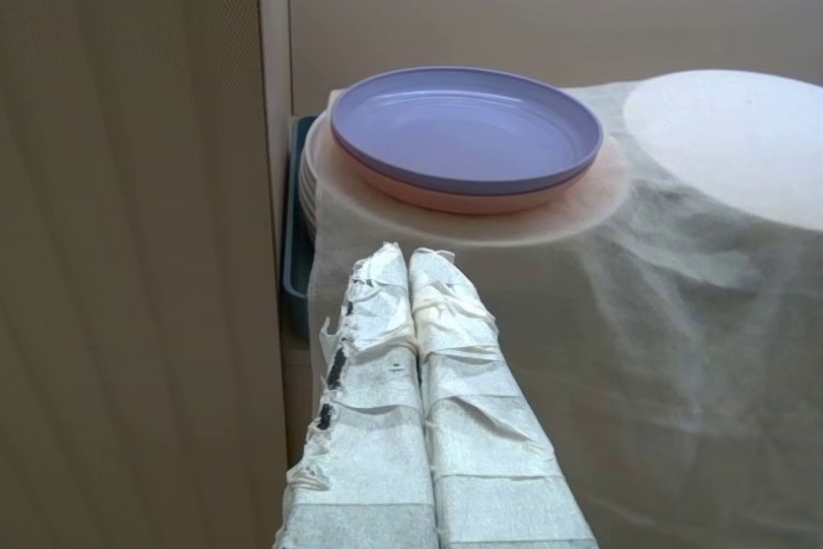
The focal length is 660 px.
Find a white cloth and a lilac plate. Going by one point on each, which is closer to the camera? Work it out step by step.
White cloth: at (753, 357), depth ≈ 44.8 cm
Lilac plate: at (460, 129), depth ≈ 50.5 cm
Comparison: 44.8 < 50.5
Closer: white cloth
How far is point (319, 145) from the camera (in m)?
0.48
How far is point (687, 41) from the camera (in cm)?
67.1
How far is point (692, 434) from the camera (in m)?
0.45
